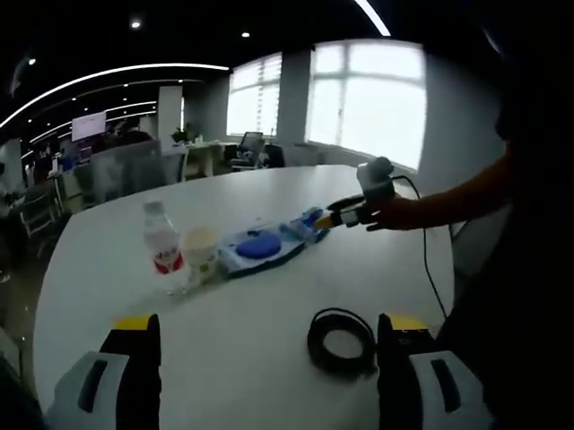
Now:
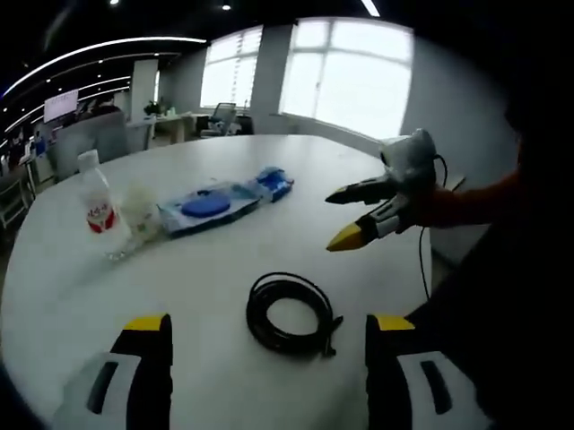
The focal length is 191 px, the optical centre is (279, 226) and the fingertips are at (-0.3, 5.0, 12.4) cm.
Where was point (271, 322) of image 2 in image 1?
[326, 348]
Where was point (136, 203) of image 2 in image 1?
[201, 246]
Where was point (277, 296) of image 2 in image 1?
[331, 327]
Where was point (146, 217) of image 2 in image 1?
[210, 259]
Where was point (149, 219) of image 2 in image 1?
[212, 260]
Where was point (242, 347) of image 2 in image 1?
[303, 369]
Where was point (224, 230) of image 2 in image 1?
[277, 271]
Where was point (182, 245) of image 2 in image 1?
[240, 286]
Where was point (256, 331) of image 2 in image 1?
[314, 356]
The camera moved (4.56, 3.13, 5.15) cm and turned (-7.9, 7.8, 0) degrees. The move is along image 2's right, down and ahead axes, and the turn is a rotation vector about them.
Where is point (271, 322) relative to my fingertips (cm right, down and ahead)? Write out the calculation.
In image 1: (326, 348)
Lens distortion: too large to triangulate
Depth by eye ≈ 20.7 cm
Right of the camera ≈ -0.9 cm
Down from the camera ≈ 11.4 cm
From the fingertips = (right, down, depth) − fingertips = (-0.9, 11.4, 20.7) − (-0.3, 5.0, 12.4) = (-0.6, 6.4, 8.3) cm
If I closed now, would that point be between the fingertips? no
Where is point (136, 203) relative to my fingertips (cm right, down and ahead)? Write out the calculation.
In image 1: (201, 246)
Lens distortion: too large to triangulate
Depth by eye ≈ 23.0 cm
Right of the camera ≈ -21.7 cm
Down from the camera ≈ -3.5 cm
From the fingertips = (right, down, depth) − fingertips = (-21.7, -3.5, 23.0) − (-0.3, 5.0, 12.4) = (-21.4, -8.5, 10.6) cm
If I closed now, would that point be between the fingertips? no
